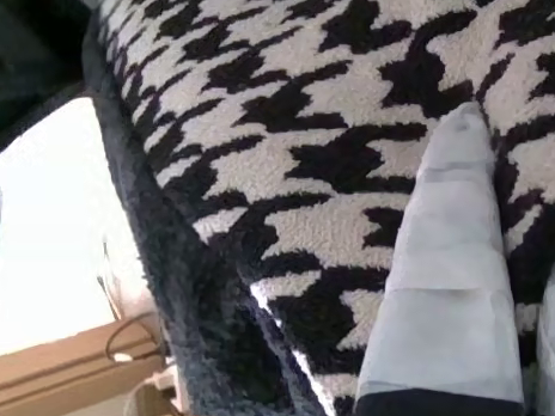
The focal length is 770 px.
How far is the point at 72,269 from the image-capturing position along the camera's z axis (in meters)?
2.241

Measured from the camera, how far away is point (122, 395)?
5.810 feet

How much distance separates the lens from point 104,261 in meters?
2.043

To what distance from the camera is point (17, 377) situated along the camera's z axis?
5.670 ft

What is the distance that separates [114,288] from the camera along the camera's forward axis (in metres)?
2.044

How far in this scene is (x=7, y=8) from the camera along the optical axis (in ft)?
1.202

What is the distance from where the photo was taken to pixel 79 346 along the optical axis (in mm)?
1802

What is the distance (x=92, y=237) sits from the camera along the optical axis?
208.5 cm
